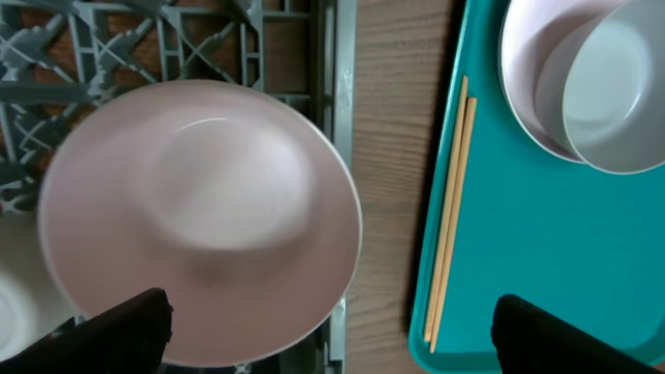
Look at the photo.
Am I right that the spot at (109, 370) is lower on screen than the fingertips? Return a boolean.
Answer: True.
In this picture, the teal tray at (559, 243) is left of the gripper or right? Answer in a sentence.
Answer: To center on the teal tray, the arm must translate right.
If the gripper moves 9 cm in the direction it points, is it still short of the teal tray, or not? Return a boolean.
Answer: true
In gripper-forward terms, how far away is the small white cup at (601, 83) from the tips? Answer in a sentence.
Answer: Counting only the direction the gripper points, the small white cup at (601, 83) is ahead of the jaw tips by 20.7 cm.
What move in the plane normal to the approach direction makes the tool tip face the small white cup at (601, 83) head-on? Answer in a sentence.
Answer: Before approaching the small white cup at (601, 83), the arm must first move 21.4 cm right and 3.0 cm up.
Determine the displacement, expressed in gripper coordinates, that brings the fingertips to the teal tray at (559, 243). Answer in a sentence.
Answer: Move the gripper 21.3 cm right, 11.3 cm down and 19.0 cm forward.
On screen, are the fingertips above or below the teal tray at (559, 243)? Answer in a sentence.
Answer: In the image, the fingertips are below the teal tray at (559, 243).
